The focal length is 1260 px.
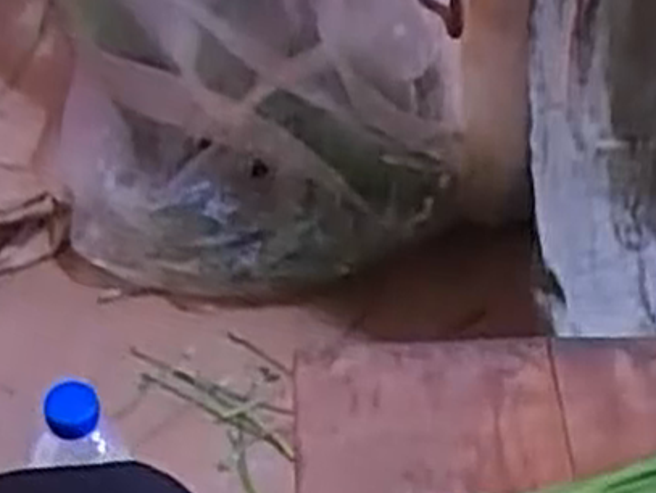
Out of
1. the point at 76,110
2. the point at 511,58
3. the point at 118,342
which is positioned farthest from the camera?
the point at 76,110

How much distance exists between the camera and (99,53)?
1.198 metres

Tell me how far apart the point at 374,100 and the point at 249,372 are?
9.76 inches

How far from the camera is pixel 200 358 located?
1048mm

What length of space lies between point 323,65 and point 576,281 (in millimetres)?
269

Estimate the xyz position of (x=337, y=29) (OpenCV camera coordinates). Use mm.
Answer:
(8, -194, 1126)

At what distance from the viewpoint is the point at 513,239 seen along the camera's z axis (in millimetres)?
1083

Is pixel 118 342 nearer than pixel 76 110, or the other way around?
pixel 118 342

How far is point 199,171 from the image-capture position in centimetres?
107.2

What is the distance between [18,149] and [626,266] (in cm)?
55.6

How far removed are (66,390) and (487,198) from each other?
0.486 metres

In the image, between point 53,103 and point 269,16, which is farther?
point 53,103

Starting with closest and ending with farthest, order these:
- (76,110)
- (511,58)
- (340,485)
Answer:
(340,485)
(511,58)
(76,110)

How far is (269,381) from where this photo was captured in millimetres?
1030

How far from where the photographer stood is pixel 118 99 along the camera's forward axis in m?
1.195

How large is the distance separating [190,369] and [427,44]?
33.5cm

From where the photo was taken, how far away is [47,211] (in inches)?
42.49

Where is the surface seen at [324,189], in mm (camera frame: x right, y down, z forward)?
(-3, -48, 1053)

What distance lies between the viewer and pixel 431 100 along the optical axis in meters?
1.103

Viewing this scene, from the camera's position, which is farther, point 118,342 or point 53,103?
point 53,103

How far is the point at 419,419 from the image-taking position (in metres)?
0.569

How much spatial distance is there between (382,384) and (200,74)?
0.581 m

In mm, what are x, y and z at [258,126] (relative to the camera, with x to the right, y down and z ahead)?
(-60, -103, 1080)
